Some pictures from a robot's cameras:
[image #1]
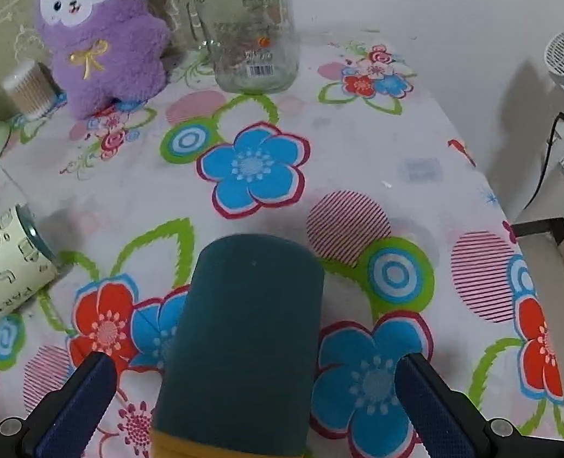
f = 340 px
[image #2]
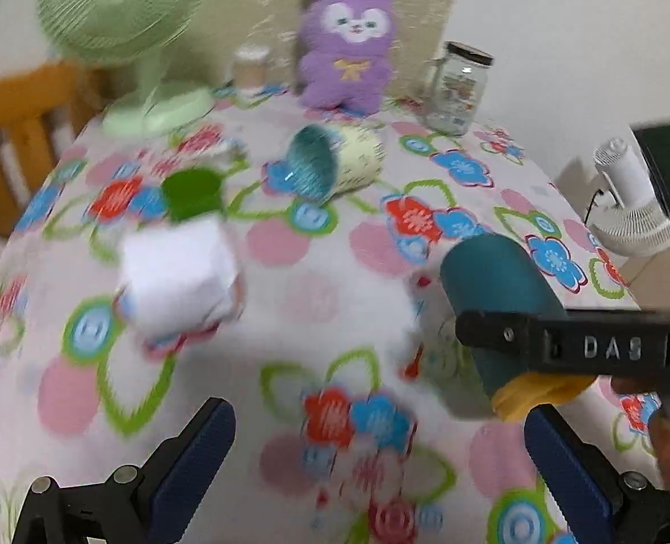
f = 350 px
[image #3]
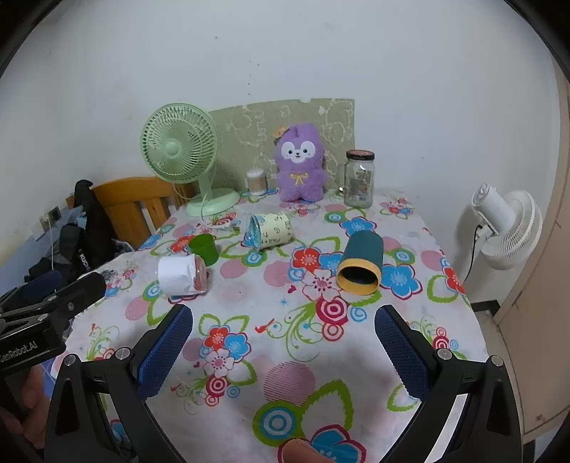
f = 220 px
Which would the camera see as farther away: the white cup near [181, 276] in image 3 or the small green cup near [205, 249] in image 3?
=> I'd go with the small green cup.
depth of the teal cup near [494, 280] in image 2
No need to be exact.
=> 17 cm.
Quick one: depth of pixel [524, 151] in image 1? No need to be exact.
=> Its depth is about 60 cm.
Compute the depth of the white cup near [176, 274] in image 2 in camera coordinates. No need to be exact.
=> Roughly 17 cm from the viewpoint.
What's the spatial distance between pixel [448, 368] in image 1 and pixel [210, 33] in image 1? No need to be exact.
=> Around 30 cm, point to point.
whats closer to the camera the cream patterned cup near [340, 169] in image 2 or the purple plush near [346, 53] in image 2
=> I'd say the cream patterned cup.
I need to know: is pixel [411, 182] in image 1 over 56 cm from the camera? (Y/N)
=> N.
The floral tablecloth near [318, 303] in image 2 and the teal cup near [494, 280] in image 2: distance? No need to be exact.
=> Best guess: 12 cm.
